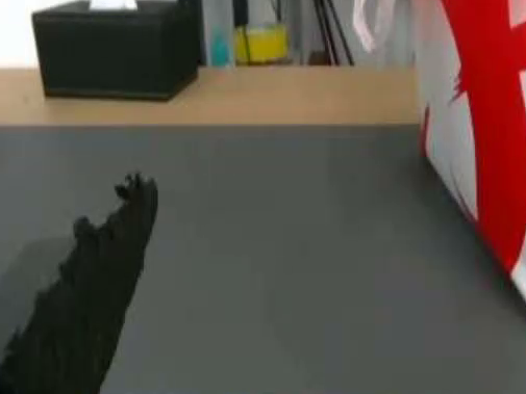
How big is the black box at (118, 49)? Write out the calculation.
Real size: about 23.5 cm
Edge pixels: (37, 47), (200, 51)
Size in the image = sqrt((200 - 37)^2 + (51 - 47)^2) = 163 px
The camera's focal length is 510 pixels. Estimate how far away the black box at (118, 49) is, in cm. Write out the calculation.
Distance = focal length * real size / size in the image = 510 * 23.5 / 163 = 73.5 cm
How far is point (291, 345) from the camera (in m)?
0.34
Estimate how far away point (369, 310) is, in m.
0.36
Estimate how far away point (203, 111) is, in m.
0.69
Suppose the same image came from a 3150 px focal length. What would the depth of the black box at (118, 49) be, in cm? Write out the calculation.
Distance = focal length * real size / size in the image = 3150 * 23.5 / 163 = 454.1 cm
